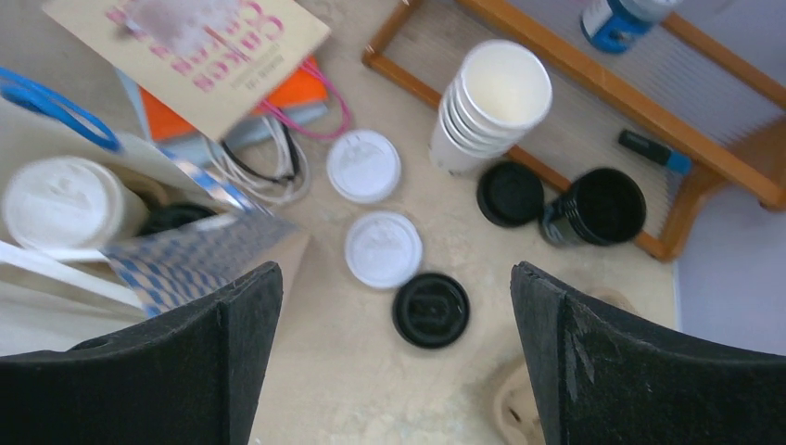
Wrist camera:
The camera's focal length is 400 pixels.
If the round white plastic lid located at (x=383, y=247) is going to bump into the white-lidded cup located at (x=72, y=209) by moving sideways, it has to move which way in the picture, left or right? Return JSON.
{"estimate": "left"}

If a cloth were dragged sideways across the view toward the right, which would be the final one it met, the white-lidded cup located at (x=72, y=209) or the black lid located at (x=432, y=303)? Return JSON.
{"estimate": "the black lid"}

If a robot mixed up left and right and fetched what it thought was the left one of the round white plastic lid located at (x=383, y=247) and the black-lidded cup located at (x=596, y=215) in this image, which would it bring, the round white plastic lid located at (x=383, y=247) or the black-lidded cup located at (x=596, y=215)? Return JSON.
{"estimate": "the black-lidded cup"}

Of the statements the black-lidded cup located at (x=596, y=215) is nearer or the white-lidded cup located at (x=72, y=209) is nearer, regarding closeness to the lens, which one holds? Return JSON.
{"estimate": "the white-lidded cup is nearer"}

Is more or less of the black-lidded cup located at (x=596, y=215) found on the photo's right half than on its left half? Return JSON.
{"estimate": "more"}

